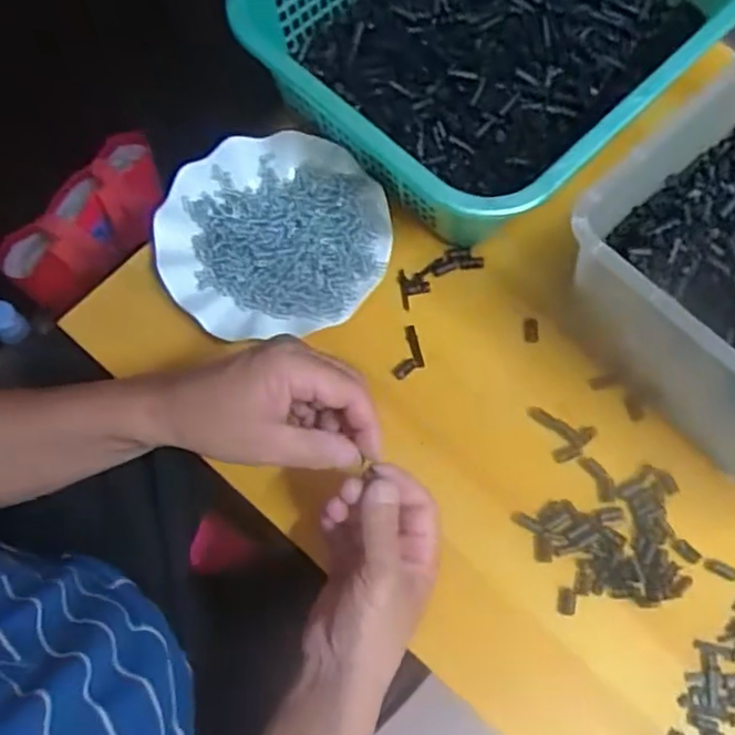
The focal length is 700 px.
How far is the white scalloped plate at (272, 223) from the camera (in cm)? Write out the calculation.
Endpoints: (151, 237), (392, 237)
Real span: about 19.4 cm
Span in pixels = 392 - 151 = 241 px
Depth = focal length * real span / span in pixels = 700 * 19.4 / 241 = 56.3 cm
